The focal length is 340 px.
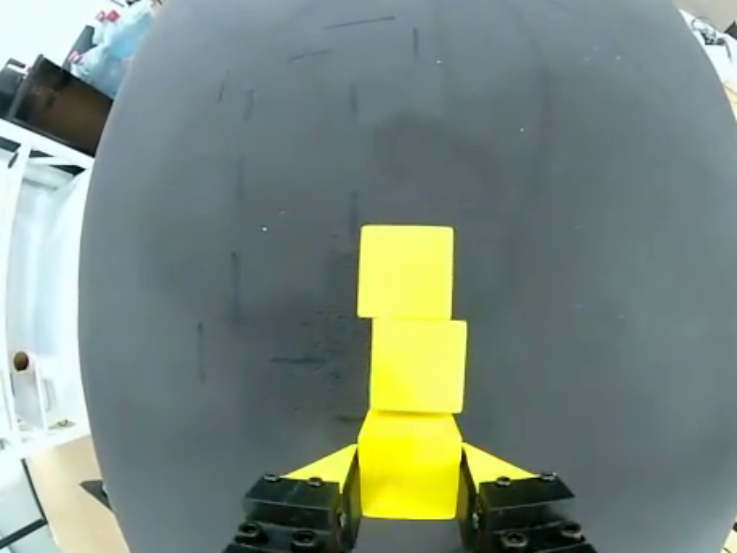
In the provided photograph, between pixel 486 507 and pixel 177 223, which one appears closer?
pixel 486 507

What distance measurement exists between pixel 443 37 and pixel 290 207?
0.586 ft

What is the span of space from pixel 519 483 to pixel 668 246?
0.698 ft

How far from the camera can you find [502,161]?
0.643ft

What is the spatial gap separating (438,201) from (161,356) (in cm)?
23.1

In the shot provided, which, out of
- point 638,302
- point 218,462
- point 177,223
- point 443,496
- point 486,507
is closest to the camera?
point 486,507

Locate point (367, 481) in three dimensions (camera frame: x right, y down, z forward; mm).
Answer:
(-2, 67, 96)

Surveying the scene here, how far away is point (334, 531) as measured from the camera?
0.210 ft

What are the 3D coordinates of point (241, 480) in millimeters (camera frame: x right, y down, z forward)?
(-99, 143, 202)

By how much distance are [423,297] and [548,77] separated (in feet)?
0.714

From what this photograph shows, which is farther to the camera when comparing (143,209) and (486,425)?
(143,209)

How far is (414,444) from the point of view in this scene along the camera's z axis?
9.4 cm

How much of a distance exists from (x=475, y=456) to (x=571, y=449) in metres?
0.134

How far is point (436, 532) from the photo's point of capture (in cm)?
17.5

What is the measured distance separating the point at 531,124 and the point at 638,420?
0.717ft

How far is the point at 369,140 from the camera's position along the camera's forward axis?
212mm

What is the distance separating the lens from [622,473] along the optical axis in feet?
0.510

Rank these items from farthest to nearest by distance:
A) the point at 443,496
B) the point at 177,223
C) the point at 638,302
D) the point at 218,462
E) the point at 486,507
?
the point at 177,223 > the point at 218,462 > the point at 638,302 > the point at 443,496 > the point at 486,507

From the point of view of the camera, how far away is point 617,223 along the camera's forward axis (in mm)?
178

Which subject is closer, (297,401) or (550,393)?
(550,393)

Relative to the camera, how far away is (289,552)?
0.055m

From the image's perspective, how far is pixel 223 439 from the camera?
0.207 meters

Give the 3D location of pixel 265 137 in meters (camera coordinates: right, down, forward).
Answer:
(-0.077, -0.104, 0.227)
